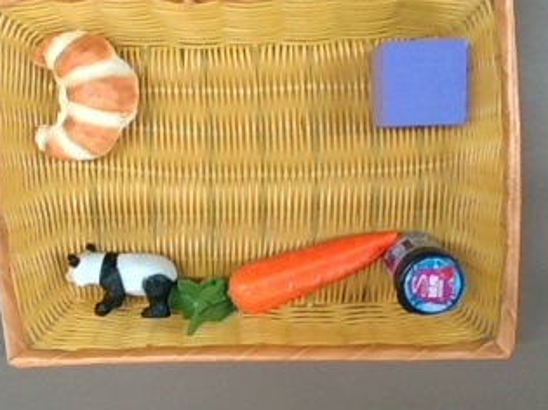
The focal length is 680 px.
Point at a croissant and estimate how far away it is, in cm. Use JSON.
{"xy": [100, 89], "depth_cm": 50.0}
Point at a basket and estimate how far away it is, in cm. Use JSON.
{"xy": [254, 155], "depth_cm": 55.6}
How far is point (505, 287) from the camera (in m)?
0.506
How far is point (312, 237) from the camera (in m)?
0.564
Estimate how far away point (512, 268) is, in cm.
50.3
